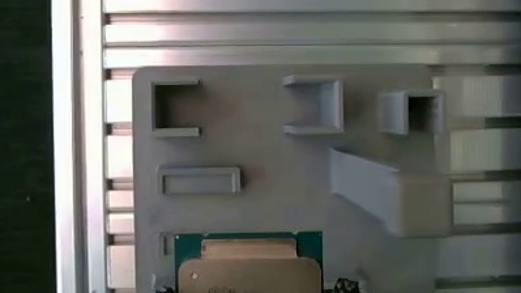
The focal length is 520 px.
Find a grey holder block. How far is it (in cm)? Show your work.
Pixel: (410, 202)
Endpoints: (383, 223), (396, 168)
Size in the image = √((396 - 383)² + (223 - 168)²) = 57 px
True size ≈ 2.8 cm
Depth = focal length · true size / size in the image = 520 · 2.8 / 57 = 25.5 cm
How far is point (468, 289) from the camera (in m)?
0.39
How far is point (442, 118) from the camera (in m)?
0.34
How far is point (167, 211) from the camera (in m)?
0.37
